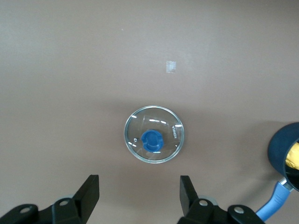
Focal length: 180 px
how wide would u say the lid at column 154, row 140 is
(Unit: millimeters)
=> I'd say 170 mm.
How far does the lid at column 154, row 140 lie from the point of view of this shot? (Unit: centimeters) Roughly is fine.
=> Maybe 47 cm.
